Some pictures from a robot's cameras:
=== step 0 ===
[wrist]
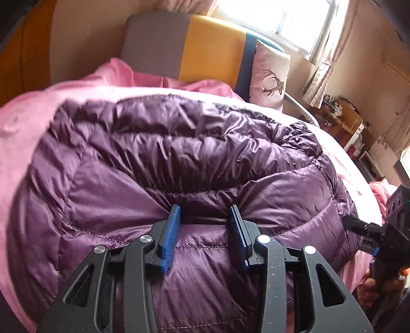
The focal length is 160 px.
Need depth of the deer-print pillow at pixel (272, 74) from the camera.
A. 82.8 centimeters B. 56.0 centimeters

A. 82.8 centimeters

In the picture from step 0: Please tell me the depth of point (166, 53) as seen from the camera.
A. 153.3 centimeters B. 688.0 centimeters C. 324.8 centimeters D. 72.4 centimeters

D. 72.4 centimeters

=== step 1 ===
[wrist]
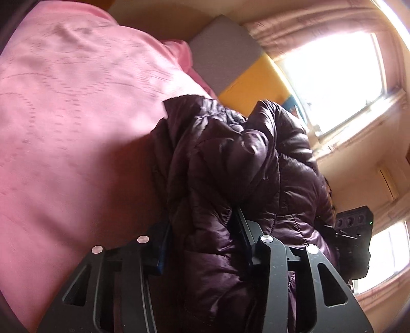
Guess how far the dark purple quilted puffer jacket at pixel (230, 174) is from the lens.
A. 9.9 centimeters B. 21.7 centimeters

A. 9.9 centimeters

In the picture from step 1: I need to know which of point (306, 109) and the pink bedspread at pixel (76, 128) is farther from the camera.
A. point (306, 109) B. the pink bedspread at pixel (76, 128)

A. point (306, 109)

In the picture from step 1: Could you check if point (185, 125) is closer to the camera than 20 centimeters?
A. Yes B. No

A. Yes

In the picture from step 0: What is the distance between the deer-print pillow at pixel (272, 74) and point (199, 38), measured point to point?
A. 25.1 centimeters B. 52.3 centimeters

B. 52.3 centimeters

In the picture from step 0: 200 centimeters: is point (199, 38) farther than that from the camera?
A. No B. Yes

A. No

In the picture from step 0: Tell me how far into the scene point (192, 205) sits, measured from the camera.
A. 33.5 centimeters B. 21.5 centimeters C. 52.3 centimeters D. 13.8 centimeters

D. 13.8 centimeters

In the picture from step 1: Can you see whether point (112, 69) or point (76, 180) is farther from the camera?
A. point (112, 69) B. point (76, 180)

A. point (112, 69)

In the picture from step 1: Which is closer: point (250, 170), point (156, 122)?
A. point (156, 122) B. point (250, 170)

B. point (250, 170)

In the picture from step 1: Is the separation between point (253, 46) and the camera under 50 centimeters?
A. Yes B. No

B. No

